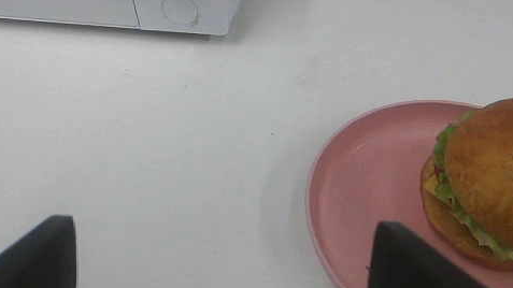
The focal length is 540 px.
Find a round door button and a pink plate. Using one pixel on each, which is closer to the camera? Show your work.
Round door button: at (179, 8), depth ≈ 51.8 cm
Pink plate: at (365, 173), depth ≈ 42.0 cm
Compare the depths: 42.0 < 51.8
Closer: pink plate
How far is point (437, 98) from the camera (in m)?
0.473
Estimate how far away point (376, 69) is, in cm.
50.3
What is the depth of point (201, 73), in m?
0.517
